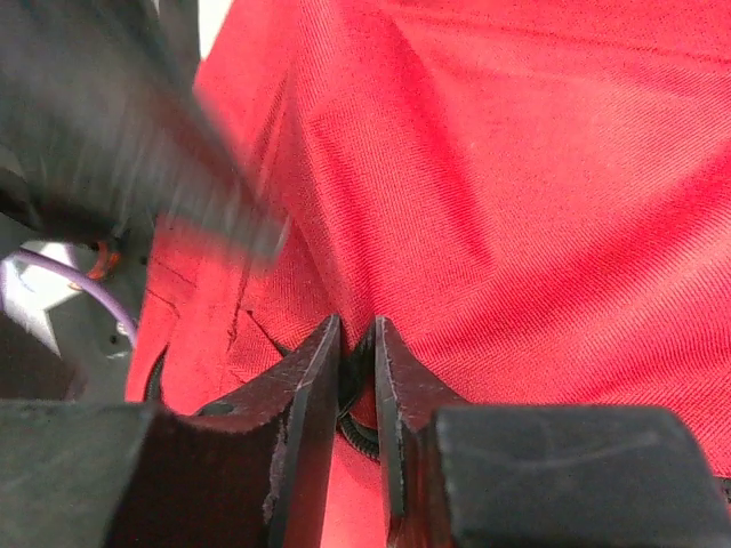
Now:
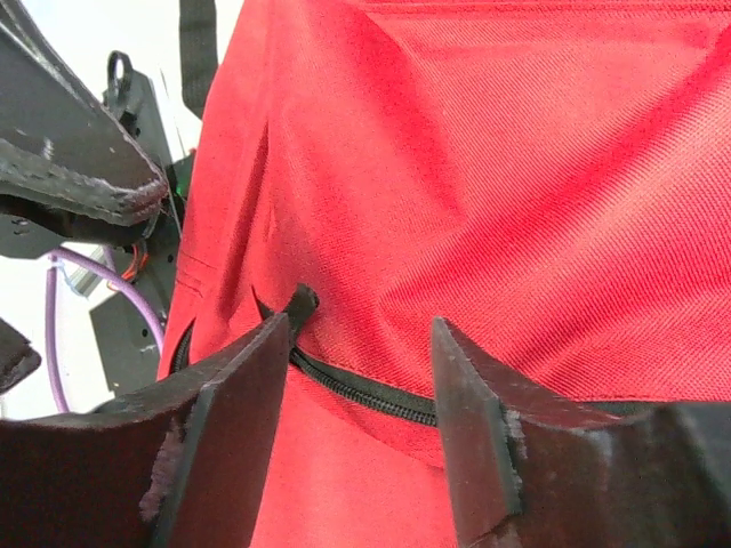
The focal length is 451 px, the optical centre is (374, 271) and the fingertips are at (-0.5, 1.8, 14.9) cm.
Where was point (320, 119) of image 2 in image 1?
[347, 137]
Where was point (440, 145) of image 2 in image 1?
[468, 182]
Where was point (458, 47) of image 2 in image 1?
[492, 72]
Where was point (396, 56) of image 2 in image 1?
[422, 71]
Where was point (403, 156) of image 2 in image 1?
[431, 192]
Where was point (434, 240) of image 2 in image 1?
[463, 290]
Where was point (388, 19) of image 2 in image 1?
[413, 27]
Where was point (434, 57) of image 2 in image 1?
[464, 79]
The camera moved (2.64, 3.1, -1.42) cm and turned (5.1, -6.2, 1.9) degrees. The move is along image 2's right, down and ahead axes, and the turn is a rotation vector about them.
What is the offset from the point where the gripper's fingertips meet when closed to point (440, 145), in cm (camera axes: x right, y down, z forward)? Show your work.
Match in image 1: (468, 182)
Lens distortion: small
With the camera's turn undone = (468, 182) rotated by (-5.1, 6.2, -1.9) degrees = (516, 217)
Shift in x = 516 - 440 = 76 px
Pixels from centre = 516 - 374 = 142 px
Depth = (focal length * move right - pixels from centre * move ahead) / shift = (451 * 2.64 - 142 * (-1.42)) / 76 = (1190.64 - (-201.64)) / 76 = 1392.28 / 76 = 18.3 cm
Right of the camera = (x - centre x) * depth / focal length = (440 - 374) * 18.3 / 451 = 2.7 cm
Down from the camera = (y - centre y) * depth / focal length = (145 - 271) * 18.3 / 451 = -5.1 cm
From the fingertips = (right, down, depth) - fingertips = (2.7, -5.1, 18.3) - (-0.5, 1.8, 14.9) = (3.2, -6.9, 3.4) cm
Would the fingertips close on that exact spot? no
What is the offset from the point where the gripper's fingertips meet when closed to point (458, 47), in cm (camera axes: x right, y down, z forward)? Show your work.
Match in image 1: (492, 72)
Lens distortion: small
With the camera's turn undone = (492, 72) rotated by (-5.1, 6.2, -1.9) degrees = (535, 108)
Shift in x = 535 - 458 = 77 px
Pixels from centre = 535 - 374 = 161 px
Depth = (focal length * move right - pixels from centre * move ahead) / shift = (451 * 2.64 - 161 * (-1.42)) / 77 = (1190.64 - (-228.62)) / 77 = 1419.26 / 77 = 18.4 cm
Right of the camera ≈ 3.5 cm
Down from the camera ≈ -9.3 cm
From the fingertips = (right, down, depth) - fingertips = (3.5, -9.3, 18.4) - (-0.5, 1.8, 14.9) = (4.0, -11.1, 3.5) cm
Would the fingertips close on that exact spot? no
